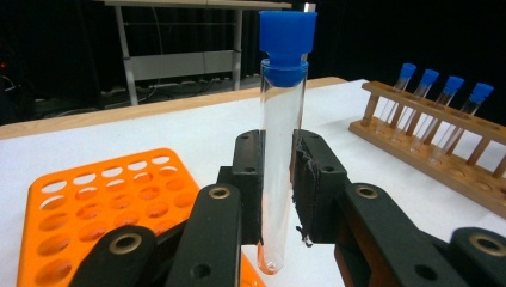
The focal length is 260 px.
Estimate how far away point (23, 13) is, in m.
1.390
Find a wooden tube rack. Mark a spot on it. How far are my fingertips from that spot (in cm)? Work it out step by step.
Where the fingertips would meet: pixel (275, 161), depth: about 11.4 cm
Wooden tube rack: pixel (479, 182), depth: about 32.8 cm
Forward = object depth - fingertip depth = 32.8 - 11.4 = 21.4 cm
Right of the fingertips: about 27.8 cm
Down from the fingertips: about 4.1 cm
Distance = sqrt(forward^2 + right^2 + down^2) = sqrt(21.4^2 + 27.8^2 + 4.1^2) = 35.3 cm
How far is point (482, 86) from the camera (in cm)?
29.7
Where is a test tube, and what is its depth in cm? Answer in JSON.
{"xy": [482, 91], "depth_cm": 29.7}
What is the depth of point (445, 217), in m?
0.290
